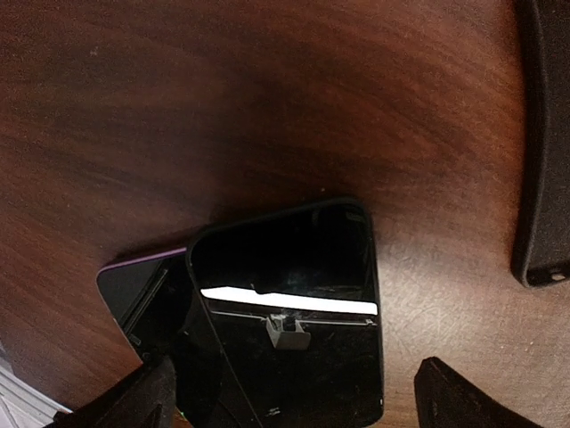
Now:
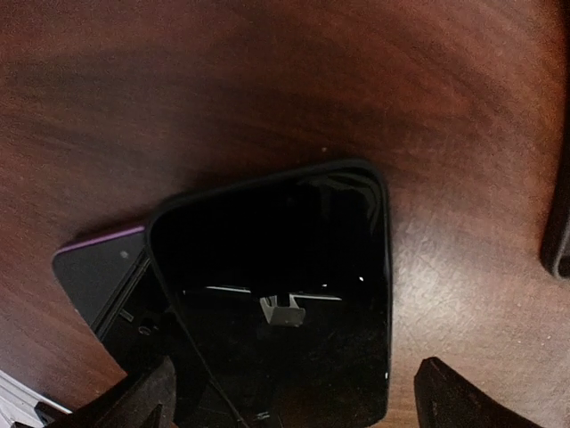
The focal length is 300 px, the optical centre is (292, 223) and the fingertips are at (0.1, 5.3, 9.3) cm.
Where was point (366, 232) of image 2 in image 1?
[356, 254]
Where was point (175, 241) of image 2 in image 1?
[209, 260]
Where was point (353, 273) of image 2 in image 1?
[348, 283]
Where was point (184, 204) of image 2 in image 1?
[218, 231]
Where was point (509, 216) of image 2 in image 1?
[478, 236]
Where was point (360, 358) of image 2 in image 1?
[357, 358]
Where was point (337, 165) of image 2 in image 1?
[332, 202]
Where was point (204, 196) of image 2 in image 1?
[233, 225]
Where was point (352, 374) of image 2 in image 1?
[350, 373]
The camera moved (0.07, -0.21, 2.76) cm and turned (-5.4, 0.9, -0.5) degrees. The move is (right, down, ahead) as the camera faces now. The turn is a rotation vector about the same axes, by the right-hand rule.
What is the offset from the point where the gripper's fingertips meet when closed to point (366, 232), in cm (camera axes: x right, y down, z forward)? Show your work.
Match in image 1: (356, 254)
Lens distortion: small
Without the rotation = (356, 254) rotated by (5.4, -0.9, 0.5) degrees = (351, 226)
Shift in x = 351 - 366 = -15 px
Pixels from centre = 351 - 292 = 59 px
Depth = (focal length * move right - pixels from centre * move ahead) / shift = (300 * 0.07 - 59 * 2.76) / (-15) = (21 - 162.84) / (-15) = -141.84 / (-15) = 9.5 cm
Right of the camera = (x - centre x) * depth / focal length = (366 - 292) * 9.5 / 300 = 2.3 cm
Down from the camera = (y - centre y) * depth / focal length = (232 - 223) * 9.5 / 300 = 0.3 cm
From the fingertips = (right, down, depth) - fingertips = (2.3, 0.3, 9.5) - (0.1, 5.3, 9.3) = (2.2, -5.0, 0.2) cm
Between the fingers? no
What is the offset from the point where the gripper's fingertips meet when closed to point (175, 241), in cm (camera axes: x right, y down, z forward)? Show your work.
Match in image 1: (209, 260)
Lens distortion: too large to triangulate
Depth by eye ≈ 8.7 cm
Right of the camera ≈ -3.6 cm
Down from the camera ≈ 0.5 cm
From the fingertips = (right, down, depth) - fingertips = (-3.6, 0.5, 8.7) - (0.1, 5.3, 9.3) = (-3.7, -4.8, -0.6) cm
Between the fingers? no
